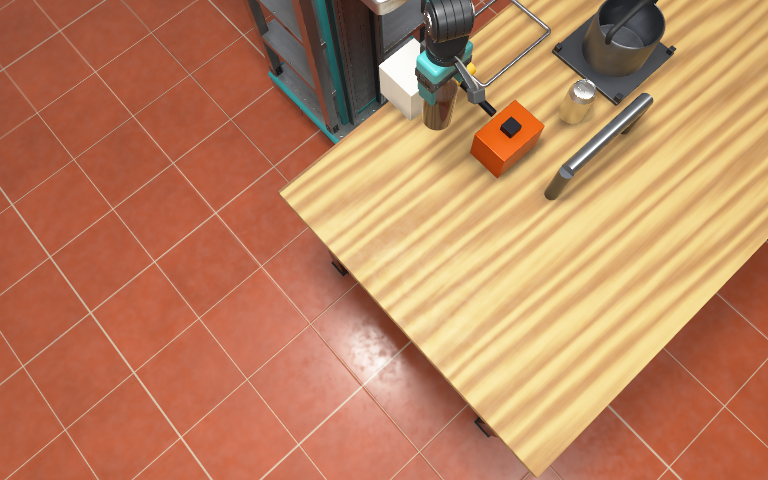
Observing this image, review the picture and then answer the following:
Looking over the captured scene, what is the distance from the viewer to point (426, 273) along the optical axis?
4.237ft

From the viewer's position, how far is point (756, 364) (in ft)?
6.274

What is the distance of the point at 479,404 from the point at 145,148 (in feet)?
5.819

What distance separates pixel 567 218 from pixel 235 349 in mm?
1291

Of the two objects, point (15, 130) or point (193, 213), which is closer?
point (193, 213)

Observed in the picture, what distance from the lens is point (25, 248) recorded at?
2.133m

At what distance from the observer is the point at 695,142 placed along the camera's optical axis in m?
1.370

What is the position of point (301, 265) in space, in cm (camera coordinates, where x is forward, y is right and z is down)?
(207.5, -32.0, 9.9)

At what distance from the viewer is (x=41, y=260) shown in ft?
6.941

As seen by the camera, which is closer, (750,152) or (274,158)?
(750,152)

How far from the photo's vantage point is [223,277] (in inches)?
81.53

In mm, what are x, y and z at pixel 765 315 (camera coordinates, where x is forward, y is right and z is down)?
(1962, 1400, 277)

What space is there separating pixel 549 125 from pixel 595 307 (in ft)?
1.587

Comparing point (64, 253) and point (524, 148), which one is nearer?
point (524, 148)

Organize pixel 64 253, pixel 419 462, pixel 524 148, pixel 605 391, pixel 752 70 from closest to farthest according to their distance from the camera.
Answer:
pixel 605 391
pixel 524 148
pixel 752 70
pixel 419 462
pixel 64 253

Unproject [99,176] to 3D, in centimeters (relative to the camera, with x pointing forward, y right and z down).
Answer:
(221.6, -117.9, -26.3)

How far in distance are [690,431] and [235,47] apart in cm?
235.9

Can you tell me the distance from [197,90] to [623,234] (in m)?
1.839

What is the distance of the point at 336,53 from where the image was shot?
65.85 inches

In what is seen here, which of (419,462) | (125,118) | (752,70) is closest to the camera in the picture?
(752,70)

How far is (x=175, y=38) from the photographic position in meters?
2.406

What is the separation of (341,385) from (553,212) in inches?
40.48

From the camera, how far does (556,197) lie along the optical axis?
4.328 ft
